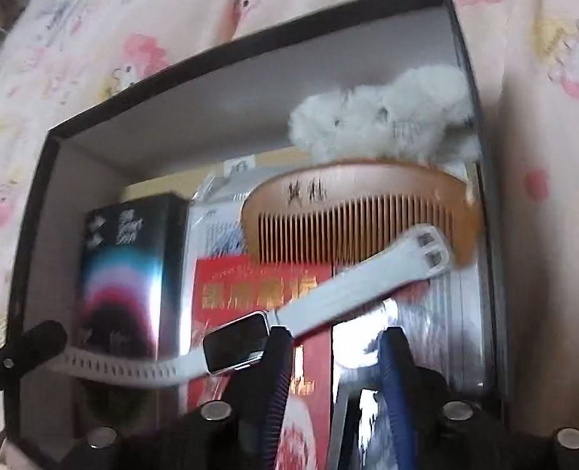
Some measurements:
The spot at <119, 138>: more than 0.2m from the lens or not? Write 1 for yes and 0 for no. 1
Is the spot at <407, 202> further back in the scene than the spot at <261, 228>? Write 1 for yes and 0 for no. 0
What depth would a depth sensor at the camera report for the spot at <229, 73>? 0.198m
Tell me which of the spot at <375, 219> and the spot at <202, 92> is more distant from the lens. The spot at <202, 92>
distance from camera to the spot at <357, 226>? 0.178m
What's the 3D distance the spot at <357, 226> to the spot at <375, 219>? 0.009m
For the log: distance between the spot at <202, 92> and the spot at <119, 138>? 0.092m
